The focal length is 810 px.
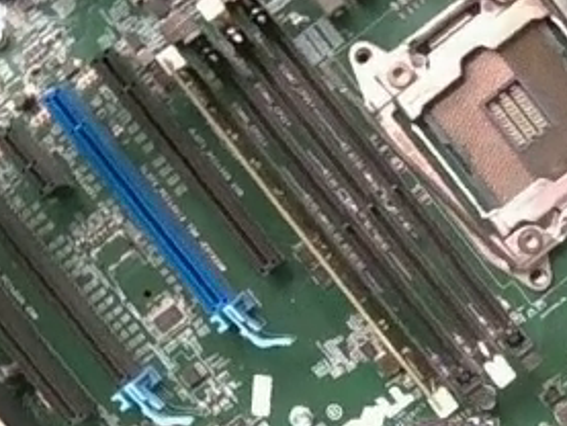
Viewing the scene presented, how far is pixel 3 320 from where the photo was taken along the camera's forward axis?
28.2 cm

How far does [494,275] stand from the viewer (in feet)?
0.87

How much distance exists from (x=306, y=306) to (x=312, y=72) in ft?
0.26

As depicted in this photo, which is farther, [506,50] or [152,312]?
[152,312]

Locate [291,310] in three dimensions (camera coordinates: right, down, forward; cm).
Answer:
(0.3, 3.3, 27.7)

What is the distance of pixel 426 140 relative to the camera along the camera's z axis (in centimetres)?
26.2

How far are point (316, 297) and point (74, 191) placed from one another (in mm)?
89

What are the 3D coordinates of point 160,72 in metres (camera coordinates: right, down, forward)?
(-0.040, -0.047, 0.279)

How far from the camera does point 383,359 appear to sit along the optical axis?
271 millimetres

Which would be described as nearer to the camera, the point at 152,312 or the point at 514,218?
the point at 514,218

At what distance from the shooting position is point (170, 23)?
0.27 metres

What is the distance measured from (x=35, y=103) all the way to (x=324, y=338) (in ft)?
0.41

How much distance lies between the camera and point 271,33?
0.882 ft

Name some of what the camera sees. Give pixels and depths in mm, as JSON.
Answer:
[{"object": "bare processor socket", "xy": [514, 115], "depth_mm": 261}]

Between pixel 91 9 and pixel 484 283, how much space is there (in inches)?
6.35

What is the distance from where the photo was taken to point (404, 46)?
26.2 centimetres

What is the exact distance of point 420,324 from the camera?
0.27m
